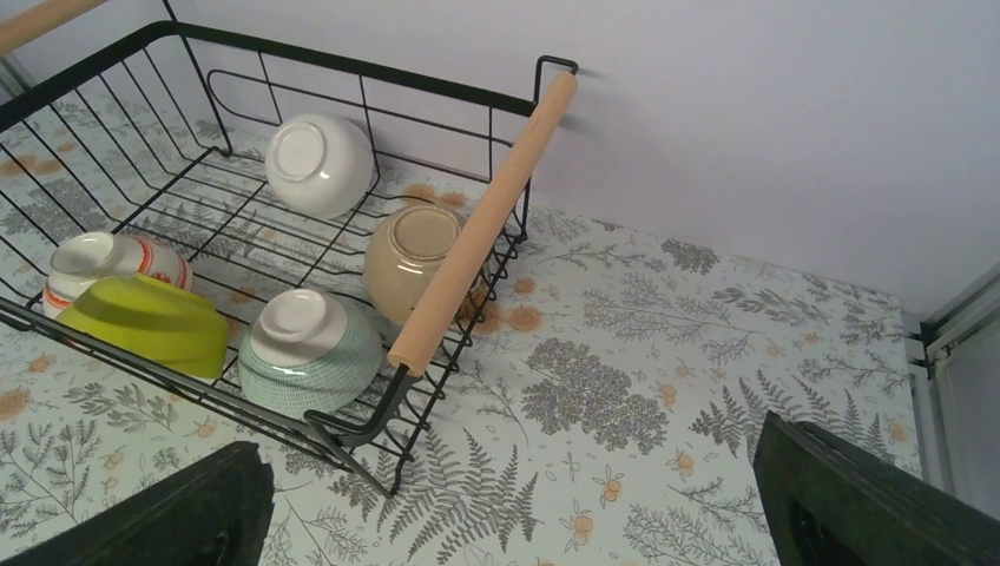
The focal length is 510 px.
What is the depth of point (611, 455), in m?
0.396
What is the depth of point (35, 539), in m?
0.360
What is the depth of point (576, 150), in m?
0.487
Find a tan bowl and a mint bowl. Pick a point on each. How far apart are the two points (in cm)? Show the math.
Tan bowl: at (414, 263), depth ≈ 40.3 cm
Mint bowl: at (309, 351), depth ≈ 36.8 cm
Offset in the image plane ≈ 9.7 cm
Depth offset = 40.3 - 36.8 = 3.5 cm
Total distance = sqrt(offset in the image plane^2 + depth offset^2) = sqrt(9.7^2 + 3.5^2) = 10.3 cm
